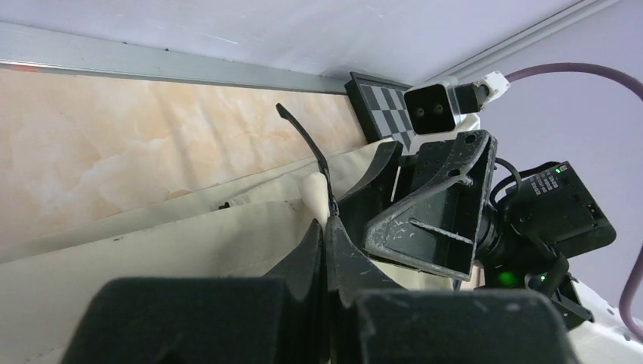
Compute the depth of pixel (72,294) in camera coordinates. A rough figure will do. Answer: 12 centimeters
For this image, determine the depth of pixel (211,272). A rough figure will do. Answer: 17 centimeters
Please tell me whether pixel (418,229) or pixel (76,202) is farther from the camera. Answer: pixel (418,229)
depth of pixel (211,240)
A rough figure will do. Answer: 18 centimeters
